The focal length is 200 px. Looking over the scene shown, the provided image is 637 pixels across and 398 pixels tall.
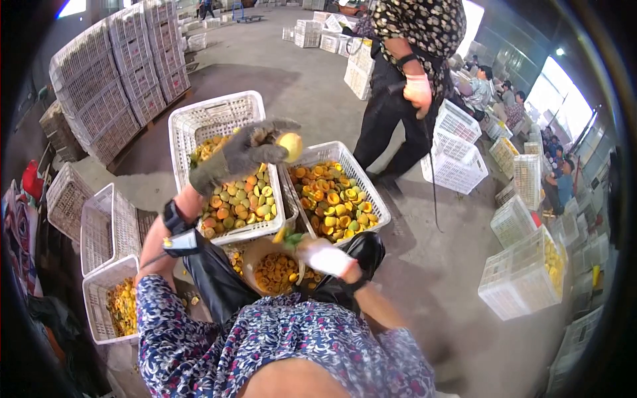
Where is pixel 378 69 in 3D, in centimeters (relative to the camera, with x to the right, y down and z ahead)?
(25.6, -49.1, 64.2)

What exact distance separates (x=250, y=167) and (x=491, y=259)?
1.849 m

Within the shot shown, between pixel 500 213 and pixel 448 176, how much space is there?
0.757 metres

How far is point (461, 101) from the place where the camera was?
1873mm

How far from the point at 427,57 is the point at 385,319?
0.818 metres

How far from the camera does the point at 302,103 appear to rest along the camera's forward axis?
174.9 centimetres

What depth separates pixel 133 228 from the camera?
942mm

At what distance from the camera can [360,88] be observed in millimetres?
1996

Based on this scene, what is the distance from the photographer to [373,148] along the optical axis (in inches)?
40.04

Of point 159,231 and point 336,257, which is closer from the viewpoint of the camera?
point 159,231

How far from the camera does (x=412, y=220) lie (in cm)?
124.2

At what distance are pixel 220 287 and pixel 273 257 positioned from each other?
0.472m

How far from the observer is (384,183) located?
132.7 cm

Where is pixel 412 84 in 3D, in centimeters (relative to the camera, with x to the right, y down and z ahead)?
(30.0, -33.9, 48.9)

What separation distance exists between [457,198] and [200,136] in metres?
1.957

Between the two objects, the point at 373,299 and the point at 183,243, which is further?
the point at 373,299

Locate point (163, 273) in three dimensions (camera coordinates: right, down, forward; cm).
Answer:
(-25.8, 13.3, 26.6)

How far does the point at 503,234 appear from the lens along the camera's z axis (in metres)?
1.206

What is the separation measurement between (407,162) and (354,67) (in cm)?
145.7

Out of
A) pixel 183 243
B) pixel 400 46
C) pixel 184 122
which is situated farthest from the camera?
pixel 184 122

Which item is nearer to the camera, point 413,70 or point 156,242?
point 156,242

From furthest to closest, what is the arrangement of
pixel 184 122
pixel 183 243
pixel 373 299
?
pixel 184 122 > pixel 373 299 > pixel 183 243

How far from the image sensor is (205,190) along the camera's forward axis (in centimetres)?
27.9
